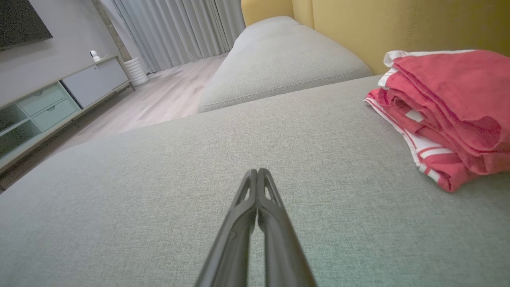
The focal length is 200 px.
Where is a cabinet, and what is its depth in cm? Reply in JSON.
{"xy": [92, 77], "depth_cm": 215.2}
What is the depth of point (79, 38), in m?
2.381
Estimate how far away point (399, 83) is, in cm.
20.3
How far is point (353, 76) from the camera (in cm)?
54.0
